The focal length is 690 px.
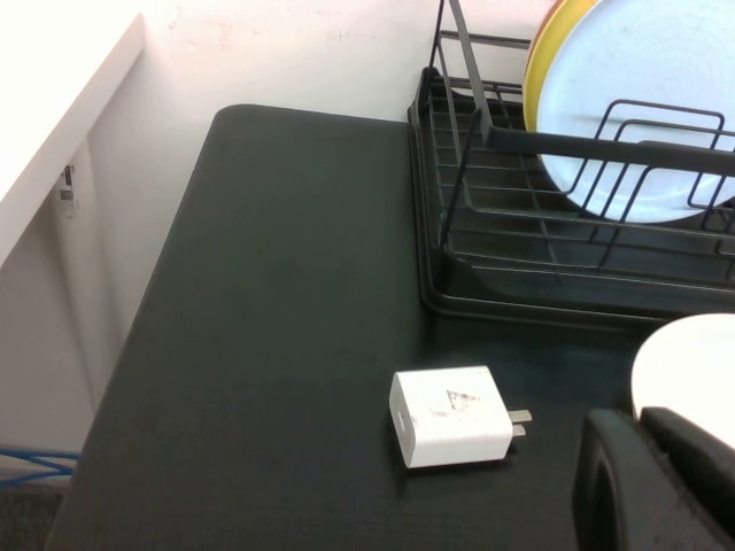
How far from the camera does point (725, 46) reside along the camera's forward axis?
1.528 ft

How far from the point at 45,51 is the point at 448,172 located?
362 mm

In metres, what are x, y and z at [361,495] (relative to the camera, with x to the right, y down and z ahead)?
(-0.001, 0.106, 0.351)

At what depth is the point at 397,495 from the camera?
0.354 meters

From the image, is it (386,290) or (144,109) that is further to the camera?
(144,109)

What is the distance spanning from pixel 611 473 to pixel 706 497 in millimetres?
11

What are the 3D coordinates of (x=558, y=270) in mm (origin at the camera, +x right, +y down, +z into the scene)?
(135, -10, 479)

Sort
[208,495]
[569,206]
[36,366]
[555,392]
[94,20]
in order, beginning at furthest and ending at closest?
[36,366] > [94,20] > [569,206] > [555,392] > [208,495]

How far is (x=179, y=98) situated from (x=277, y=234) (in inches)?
10.88

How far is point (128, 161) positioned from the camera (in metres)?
0.758

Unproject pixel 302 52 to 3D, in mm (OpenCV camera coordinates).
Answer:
(-58, -226, 675)

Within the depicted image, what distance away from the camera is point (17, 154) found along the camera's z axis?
1.594 feet

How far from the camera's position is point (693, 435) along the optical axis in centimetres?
9.9

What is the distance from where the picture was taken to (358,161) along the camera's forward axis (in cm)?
61.3

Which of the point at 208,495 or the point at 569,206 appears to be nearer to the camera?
the point at 208,495

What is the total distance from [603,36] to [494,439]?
0.917 feet

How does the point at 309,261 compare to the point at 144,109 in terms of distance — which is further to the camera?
the point at 144,109

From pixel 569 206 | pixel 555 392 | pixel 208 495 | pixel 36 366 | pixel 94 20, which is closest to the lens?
pixel 208 495

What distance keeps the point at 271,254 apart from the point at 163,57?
0.994 feet

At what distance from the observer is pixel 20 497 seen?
1.144 m

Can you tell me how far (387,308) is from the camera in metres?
0.465

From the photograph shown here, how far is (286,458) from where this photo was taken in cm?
36.2

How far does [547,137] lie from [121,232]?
576 mm
